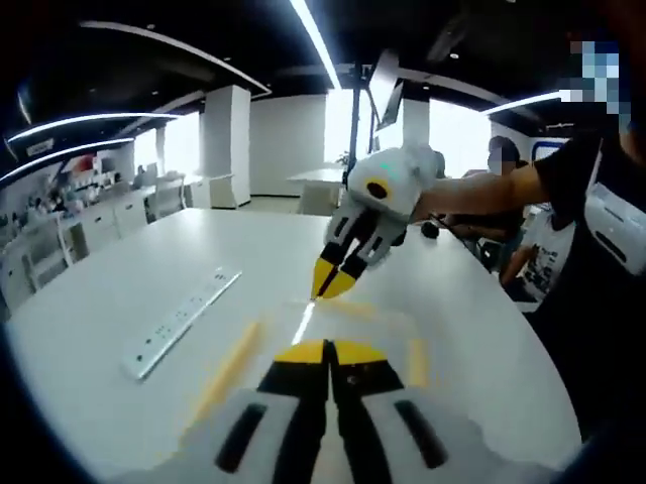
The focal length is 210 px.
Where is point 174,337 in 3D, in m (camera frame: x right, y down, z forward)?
(-0.213, 0.133, 0.217)

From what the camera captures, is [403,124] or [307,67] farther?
[403,124]

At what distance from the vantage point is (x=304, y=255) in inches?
19.18

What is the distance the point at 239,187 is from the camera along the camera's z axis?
418.0cm

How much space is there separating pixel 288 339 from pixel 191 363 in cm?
13.4

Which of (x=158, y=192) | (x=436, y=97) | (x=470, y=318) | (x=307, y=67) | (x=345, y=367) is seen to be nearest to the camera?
(x=345, y=367)

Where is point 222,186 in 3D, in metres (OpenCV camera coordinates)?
(-2.000, -1.066, 3.636)

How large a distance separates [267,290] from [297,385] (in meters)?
0.306

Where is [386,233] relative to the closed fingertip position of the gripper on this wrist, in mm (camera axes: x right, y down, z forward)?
(68, -60, 107)

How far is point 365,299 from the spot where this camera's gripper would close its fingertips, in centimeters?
23.3

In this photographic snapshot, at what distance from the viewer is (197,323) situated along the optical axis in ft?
0.839

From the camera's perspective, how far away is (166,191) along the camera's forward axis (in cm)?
188.6

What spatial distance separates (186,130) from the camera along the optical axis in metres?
4.155

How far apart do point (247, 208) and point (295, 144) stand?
1.891m

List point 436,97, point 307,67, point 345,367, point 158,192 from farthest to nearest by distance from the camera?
point 436,97
point 307,67
point 158,192
point 345,367

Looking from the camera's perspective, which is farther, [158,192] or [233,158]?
[233,158]

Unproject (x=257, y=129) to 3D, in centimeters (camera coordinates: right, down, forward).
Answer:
(-170.4, -276.6, 453.6)

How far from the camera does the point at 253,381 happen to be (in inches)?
7.28

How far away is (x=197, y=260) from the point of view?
42.9cm

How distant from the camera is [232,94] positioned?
127.76 inches

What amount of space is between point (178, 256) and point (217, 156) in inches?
165.43

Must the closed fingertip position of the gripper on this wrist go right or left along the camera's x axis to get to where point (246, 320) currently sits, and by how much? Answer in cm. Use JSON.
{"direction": "left", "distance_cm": 11.4}

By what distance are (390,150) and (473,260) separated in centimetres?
47.4

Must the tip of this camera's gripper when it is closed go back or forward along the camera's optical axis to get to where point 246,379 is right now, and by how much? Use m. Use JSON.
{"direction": "forward", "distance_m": 0.061}

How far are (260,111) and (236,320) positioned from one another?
18.050 feet

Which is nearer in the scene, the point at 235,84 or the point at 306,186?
the point at 306,186

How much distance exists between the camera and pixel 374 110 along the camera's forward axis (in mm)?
848
